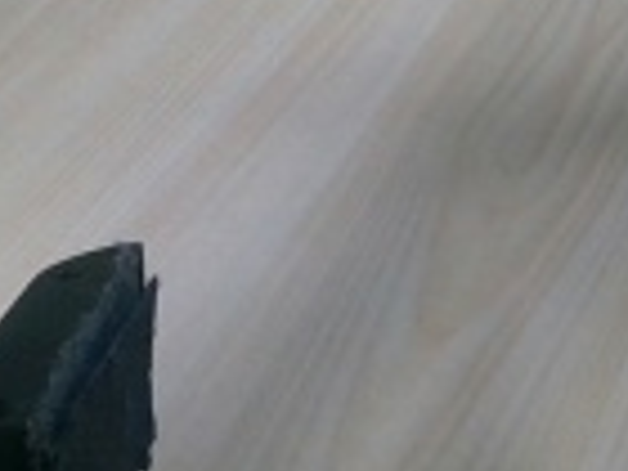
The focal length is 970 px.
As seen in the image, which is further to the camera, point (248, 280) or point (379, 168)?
point (379, 168)

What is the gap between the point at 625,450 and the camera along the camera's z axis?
17.8 centimetres

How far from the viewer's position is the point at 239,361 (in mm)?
187

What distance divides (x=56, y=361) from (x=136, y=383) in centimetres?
1.8

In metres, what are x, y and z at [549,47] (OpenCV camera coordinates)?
(0.062, -0.049, 0.254)

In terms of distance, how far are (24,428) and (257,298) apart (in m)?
0.128

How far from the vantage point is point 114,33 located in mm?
249

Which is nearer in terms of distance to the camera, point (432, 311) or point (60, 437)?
point (60, 437)

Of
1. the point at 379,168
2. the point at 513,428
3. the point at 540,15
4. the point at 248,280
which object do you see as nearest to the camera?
the point at 513,428

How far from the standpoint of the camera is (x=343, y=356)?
0.189 meters

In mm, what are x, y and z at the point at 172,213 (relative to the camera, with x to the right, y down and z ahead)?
(-30, -5, 211)

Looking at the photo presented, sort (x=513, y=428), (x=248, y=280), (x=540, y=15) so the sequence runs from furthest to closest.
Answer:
(x=540, y=15) > (x=248, y=280) > (x=513, y=428)

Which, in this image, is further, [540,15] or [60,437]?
[540,15]

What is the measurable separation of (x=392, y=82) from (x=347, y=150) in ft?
0.087

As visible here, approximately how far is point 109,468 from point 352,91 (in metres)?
0.165

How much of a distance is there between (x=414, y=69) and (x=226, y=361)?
0.097m

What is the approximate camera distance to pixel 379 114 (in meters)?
0.234

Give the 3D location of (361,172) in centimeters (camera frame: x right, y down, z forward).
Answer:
(1.1, -1.4, 22.1)

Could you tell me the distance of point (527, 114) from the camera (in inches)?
9.30

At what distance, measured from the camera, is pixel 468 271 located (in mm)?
204

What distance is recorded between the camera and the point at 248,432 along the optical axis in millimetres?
177

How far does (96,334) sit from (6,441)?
0.060 ft

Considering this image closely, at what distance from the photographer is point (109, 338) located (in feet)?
0.287
